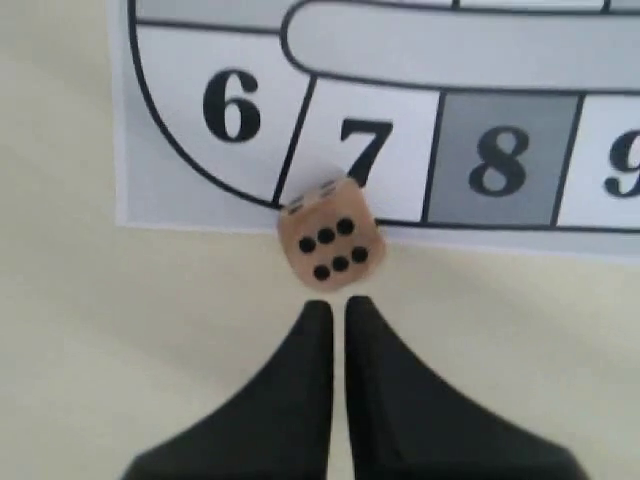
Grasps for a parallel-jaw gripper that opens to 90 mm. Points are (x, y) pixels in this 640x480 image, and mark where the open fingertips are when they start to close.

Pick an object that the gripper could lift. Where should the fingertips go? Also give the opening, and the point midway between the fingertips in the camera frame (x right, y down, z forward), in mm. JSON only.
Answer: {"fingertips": [[266, 258], [400, 191]], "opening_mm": 53, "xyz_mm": [5, 2, 173]}

